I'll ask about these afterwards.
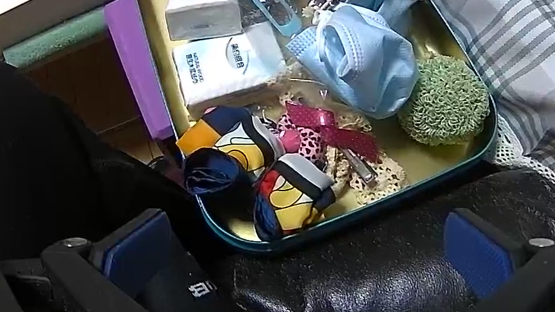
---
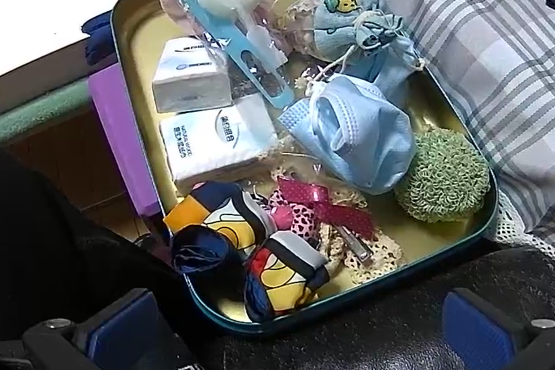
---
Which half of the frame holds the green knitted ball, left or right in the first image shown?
Right
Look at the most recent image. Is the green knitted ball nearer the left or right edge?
Right
